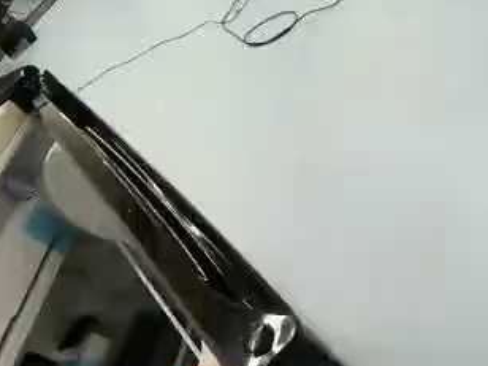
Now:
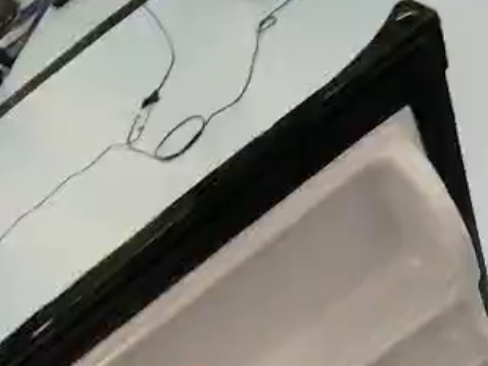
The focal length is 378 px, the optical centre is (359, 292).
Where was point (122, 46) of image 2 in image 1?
out of view
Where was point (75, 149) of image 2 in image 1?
[173, 18]
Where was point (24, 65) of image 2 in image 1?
out of view
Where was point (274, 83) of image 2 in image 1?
out of view
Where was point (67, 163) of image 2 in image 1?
[163, 29]
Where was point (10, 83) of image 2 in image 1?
out of view
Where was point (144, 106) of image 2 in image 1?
out of view
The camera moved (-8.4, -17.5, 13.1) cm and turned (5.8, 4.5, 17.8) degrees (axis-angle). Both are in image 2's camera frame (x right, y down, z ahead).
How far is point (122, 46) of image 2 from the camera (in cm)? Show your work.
Match in image 1: out of view, so can't triangulate
Depth by eye: about 291.3 cm
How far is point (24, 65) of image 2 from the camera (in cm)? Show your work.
Match in image 1: out of view, so can't triangulate
Depth by eye: about 382.6 cm
